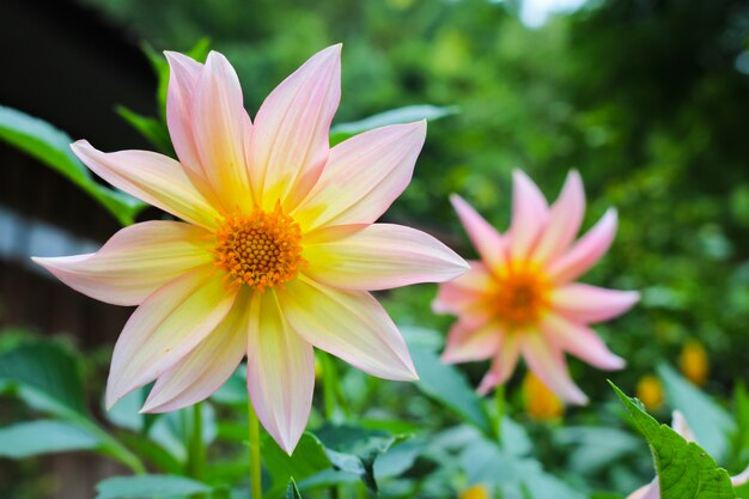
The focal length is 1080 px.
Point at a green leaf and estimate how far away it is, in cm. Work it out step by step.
Pixel: (390, 120)
Edges: (330, 133), (458, 108)
Span in the image = sqrt((458 - 330)^2 + (133 - 108)^2) = 130 px
True span ≈ 3.7 cm
Distance = focal length * true span / span in the image = 1080 * 3.7 / 130 = 30.7 cm
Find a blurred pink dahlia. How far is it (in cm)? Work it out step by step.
Pixel: (534, 290)
Edges: (505, 381), (572, 172)
Span in the image = sqrt((572 - 505)^2 + (381 - 172)^2) = 219 px
True span ≈ 7.6 cm
Distance = focal length * true span / span in the image = 1080 * 7.6 / 219 = 37.5 cm
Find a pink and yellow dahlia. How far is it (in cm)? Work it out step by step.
Pixel: (257, 243)
Edges: (157, 408), (340, 46)
Span in the image = sqrt((340 - 157)^2 + (408 - 46)^2) = 406 px
True span ≈ 9.6 cm
Distance = focal length * true span / span in the image = 1080 * 9.6 / 406 = 25.5 cm
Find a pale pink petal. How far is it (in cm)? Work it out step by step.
Pixel: (133, 261)
Edges: (61, 280), (207, 242)
Span in the image = sqrt((207 - 61)^2 + (280 - 242)^2) = 151 px
True span ≈ 3.5 cm
Distance = focal length * true span / span in the image = 1080 * 3.5 / 151 = 25.0 cm
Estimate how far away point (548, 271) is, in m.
0.374
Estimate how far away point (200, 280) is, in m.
0.261
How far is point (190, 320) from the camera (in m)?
0.252
